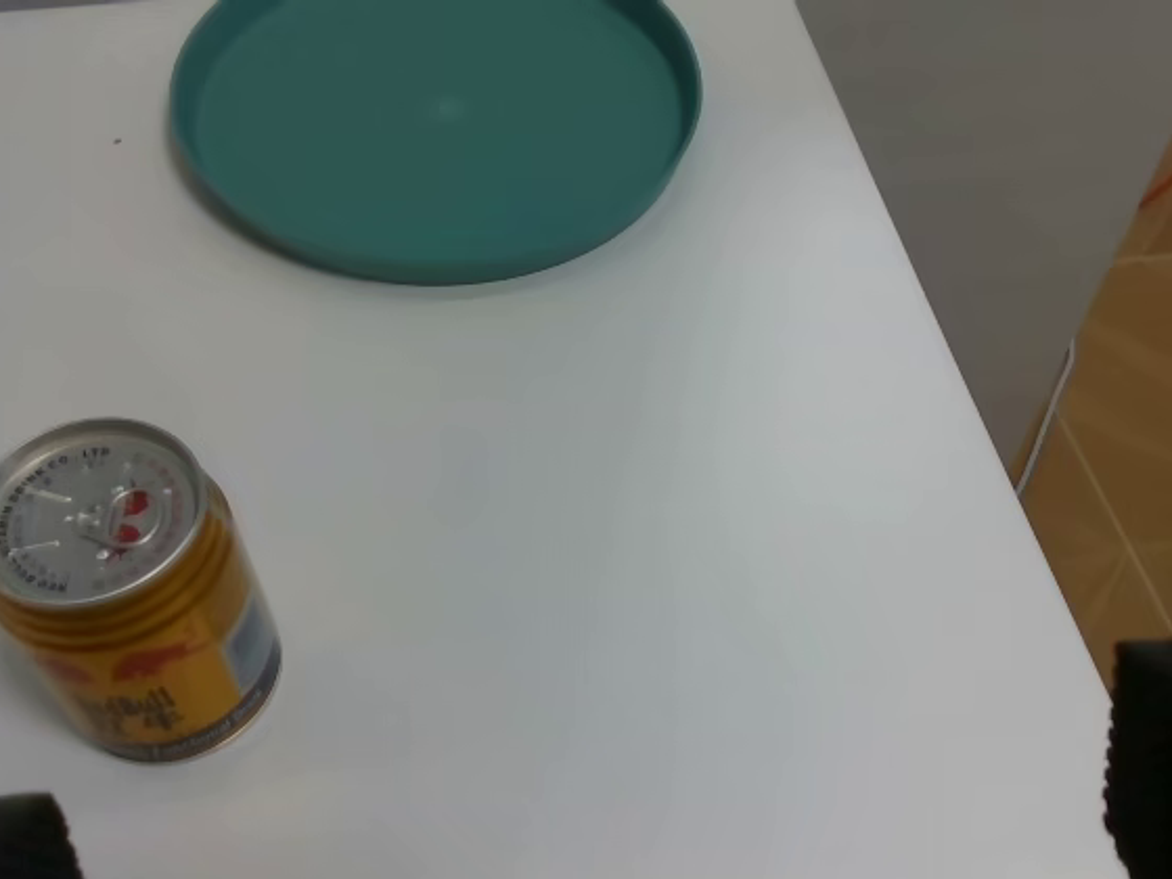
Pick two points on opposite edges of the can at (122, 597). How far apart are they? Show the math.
Actual size ~ 9.7 cm
Edges: (57, 430), (186, 757)
Size in pixels = sqrt((186 - 57)**2 + (757 - 430)**2) = 352 px
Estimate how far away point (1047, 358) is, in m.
1.007
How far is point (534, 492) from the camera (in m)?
0.434
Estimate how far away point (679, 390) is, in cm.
46.9
